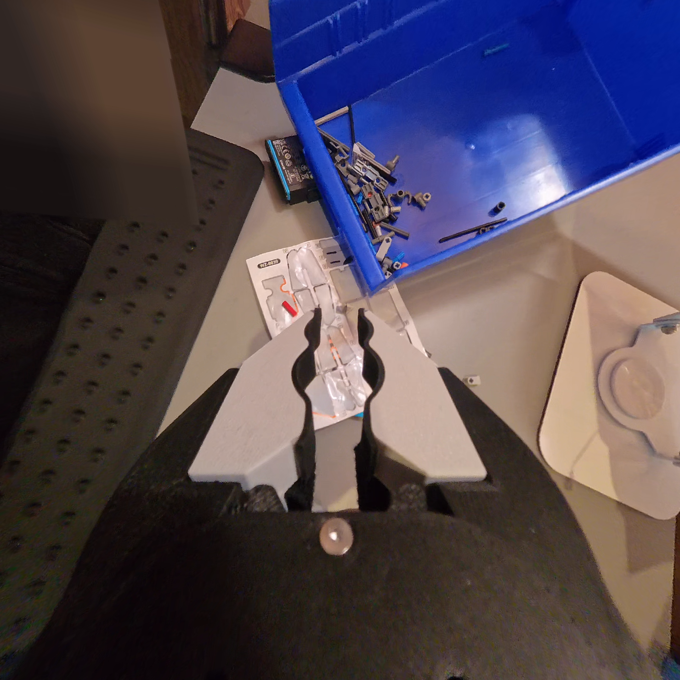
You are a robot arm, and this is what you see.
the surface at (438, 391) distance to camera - 8.5 cm
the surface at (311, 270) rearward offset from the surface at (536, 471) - 20.9 cm
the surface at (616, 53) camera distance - 24.9 cm
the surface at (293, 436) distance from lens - 7.1 cm
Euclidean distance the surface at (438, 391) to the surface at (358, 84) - 31.8 cm
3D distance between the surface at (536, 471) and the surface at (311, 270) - 24.1 cm
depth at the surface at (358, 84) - 27.1 cm
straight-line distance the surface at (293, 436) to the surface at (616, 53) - 41.3 cm
